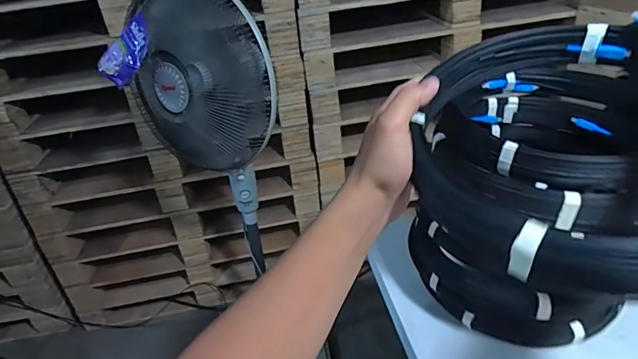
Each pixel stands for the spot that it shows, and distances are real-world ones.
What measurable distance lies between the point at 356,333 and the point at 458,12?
1067 millimetres

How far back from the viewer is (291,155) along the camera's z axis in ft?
4.666

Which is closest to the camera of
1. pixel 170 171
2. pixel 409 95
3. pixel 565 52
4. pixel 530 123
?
pixel 409 95

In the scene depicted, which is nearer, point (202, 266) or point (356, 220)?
point (356, 220)

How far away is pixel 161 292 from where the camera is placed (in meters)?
1.621

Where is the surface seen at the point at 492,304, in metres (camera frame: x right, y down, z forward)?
(0.234, 0.168, 0.585)

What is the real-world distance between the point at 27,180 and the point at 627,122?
1500 mm

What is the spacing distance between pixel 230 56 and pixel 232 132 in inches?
6.79

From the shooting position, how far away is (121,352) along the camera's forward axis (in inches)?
61.30

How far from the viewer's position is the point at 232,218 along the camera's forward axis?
151.9 cm

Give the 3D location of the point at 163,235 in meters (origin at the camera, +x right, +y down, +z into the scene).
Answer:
(-0.569, 0.204, 1.521)

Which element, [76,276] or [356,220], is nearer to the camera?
[356,220]

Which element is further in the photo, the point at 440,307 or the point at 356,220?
the point at 440,307

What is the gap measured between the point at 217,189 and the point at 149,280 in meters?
0.501

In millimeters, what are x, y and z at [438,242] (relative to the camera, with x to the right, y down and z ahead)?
(169, 90, 612)

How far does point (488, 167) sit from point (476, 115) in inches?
8.20

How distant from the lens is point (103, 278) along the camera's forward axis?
1551 millimetres

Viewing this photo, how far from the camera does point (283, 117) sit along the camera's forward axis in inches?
53.17

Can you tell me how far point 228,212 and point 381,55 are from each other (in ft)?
2.464

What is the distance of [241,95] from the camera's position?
928 millimetres

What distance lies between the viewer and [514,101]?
661mm

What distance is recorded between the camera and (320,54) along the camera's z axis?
126.8 centimetres

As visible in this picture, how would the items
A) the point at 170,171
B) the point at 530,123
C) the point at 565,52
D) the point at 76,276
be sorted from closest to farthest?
the point at 565,52, the point at 530,123, the point at 170,171, the point at 76,276
